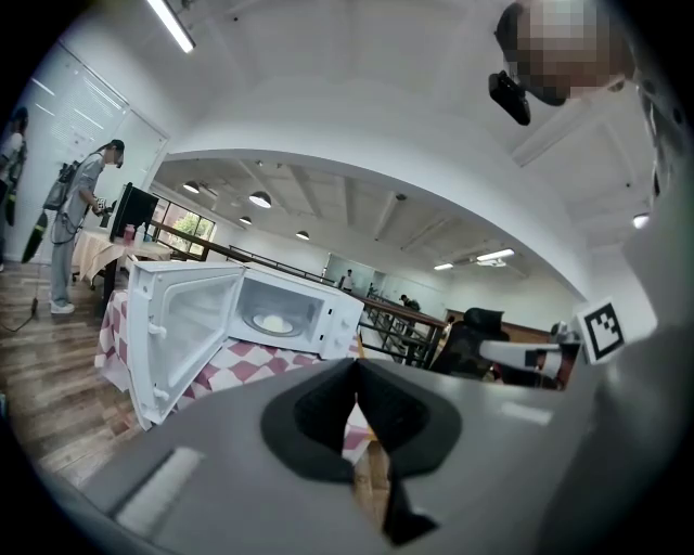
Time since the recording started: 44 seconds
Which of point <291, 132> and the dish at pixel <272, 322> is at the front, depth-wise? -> dish at pixel <272, 322>
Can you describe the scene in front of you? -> I'm in a large indoor space with a wood-look floor, white walls and ceiling lights. A white microwave sits on a table with a red and white checkered cloth in front of my gripper. A person wearing a cap and backpack stands at another table on the left, and there are railings and more people further back.
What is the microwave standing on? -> A table with a checkered cloth
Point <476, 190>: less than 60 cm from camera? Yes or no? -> No.
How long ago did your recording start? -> The recording started 44 seconds ago.
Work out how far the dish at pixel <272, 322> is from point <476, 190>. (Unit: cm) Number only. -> 220.7
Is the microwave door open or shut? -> The microwave door is open.
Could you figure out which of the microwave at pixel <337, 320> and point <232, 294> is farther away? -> microwave at pixel <337, 320>
